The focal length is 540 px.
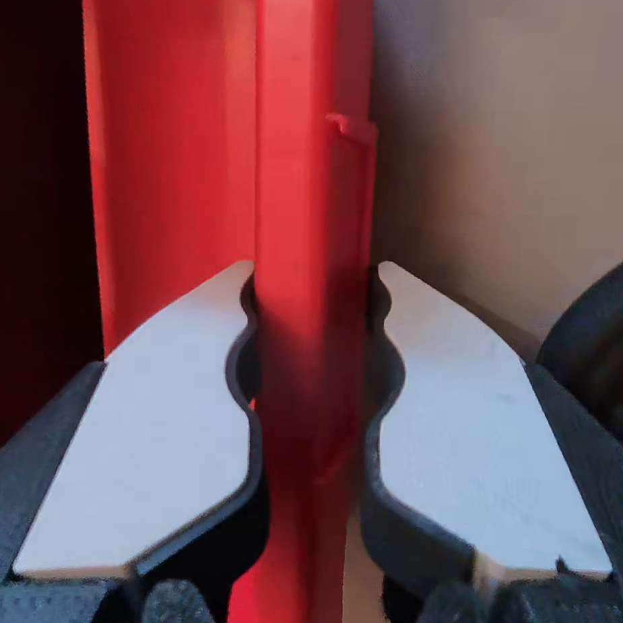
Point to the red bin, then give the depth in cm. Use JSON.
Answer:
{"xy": [312, 81], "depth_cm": 9.8}

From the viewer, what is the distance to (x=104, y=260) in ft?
0.594

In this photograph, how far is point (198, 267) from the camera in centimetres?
16.8

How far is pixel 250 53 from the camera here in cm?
14.5

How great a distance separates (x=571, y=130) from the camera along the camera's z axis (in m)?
0.129

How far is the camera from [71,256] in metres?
0.172

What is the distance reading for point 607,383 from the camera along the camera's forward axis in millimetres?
119

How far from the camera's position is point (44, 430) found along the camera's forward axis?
81mm
